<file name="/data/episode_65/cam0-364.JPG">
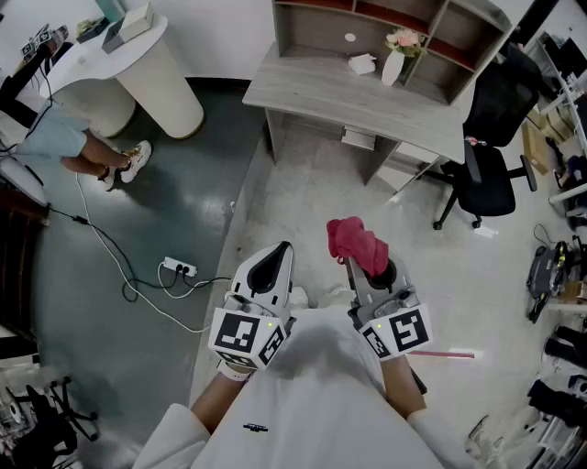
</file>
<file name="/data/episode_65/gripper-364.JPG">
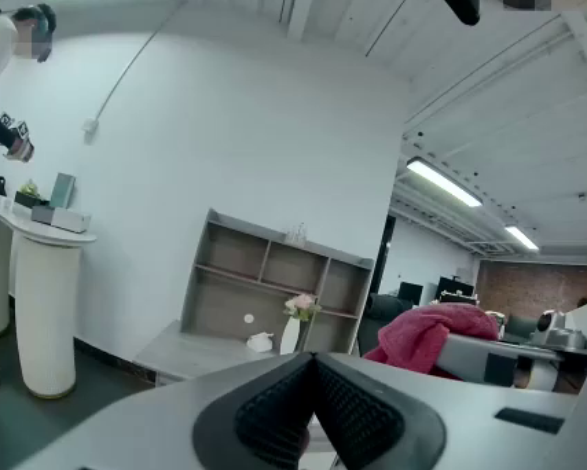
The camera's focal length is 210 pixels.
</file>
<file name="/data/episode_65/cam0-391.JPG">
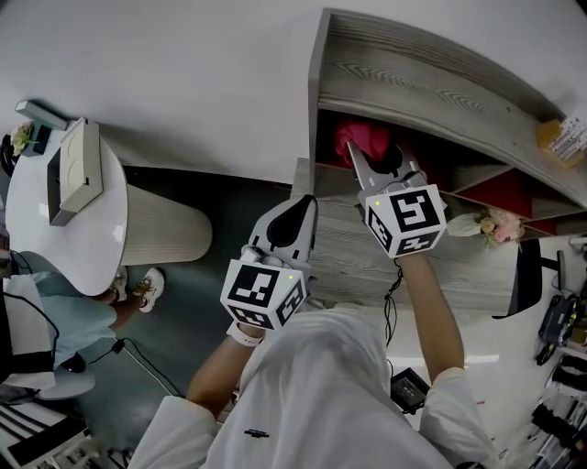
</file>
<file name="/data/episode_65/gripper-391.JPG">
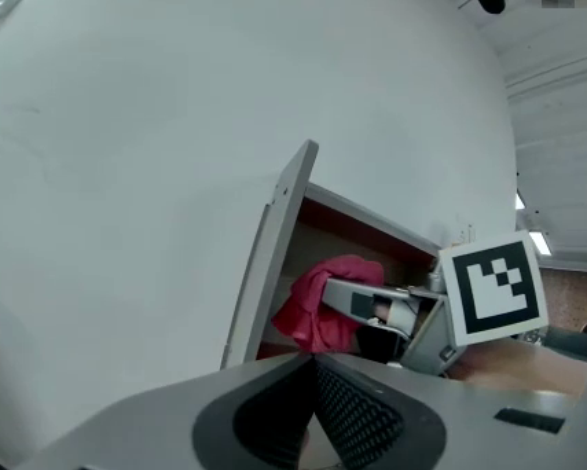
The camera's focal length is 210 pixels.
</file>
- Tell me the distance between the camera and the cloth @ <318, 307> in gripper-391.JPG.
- 19.2cm
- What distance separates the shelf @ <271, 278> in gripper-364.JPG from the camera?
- 110.3cm
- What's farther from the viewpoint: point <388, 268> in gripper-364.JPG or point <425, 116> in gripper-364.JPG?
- point <388, 268> in gripper-364.JPG
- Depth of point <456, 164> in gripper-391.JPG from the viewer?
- 47.1cm
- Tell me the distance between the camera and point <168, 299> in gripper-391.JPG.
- 27.7cm
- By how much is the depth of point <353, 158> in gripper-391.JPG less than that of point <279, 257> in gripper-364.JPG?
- 74.9cm
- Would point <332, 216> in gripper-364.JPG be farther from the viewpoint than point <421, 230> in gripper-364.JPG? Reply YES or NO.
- NO
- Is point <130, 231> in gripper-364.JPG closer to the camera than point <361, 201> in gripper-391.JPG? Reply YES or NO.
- NO
